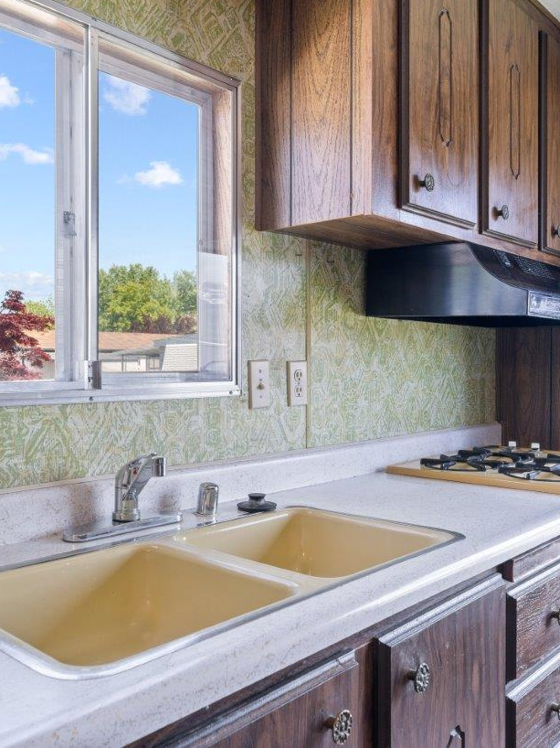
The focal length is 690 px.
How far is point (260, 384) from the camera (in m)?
1.67
